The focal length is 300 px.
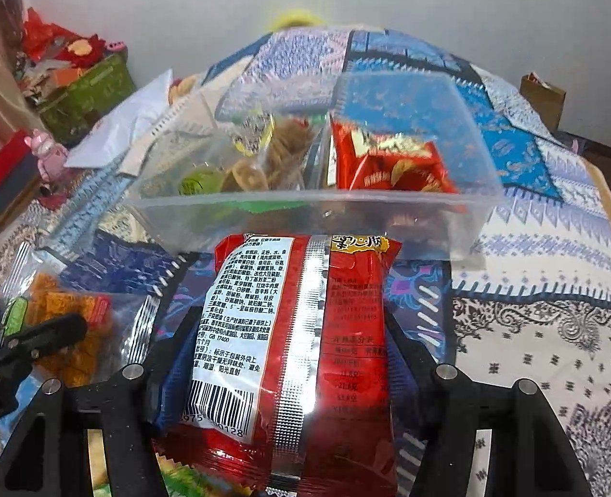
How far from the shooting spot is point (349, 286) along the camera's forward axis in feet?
0.342

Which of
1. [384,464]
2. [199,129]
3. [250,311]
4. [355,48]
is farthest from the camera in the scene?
[355,48]

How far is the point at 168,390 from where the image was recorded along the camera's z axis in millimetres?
69

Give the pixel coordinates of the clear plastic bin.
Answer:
(319, 209)

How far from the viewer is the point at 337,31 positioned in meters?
0.443

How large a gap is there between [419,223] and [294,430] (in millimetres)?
136

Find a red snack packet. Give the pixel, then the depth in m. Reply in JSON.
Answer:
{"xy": [295, 354], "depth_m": 0.087}

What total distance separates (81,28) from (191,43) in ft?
2.635

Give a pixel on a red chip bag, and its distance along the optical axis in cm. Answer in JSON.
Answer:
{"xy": [387, 161], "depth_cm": 17.1}

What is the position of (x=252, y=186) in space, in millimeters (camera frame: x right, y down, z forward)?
(-35, -42, 195)

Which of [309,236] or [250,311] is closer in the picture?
[250,311]

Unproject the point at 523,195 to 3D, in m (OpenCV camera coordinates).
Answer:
(0.201, -0.046, 0.217)

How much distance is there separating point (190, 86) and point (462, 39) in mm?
1142

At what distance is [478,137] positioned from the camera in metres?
0.169

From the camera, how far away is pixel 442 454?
47mm

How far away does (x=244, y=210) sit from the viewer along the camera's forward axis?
7.15 inches

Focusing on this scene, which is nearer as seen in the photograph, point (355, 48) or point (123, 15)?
point (355, 48)

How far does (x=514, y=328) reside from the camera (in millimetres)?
155

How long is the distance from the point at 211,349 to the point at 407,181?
14.9 centimetres

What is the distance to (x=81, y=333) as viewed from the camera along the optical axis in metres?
0.129
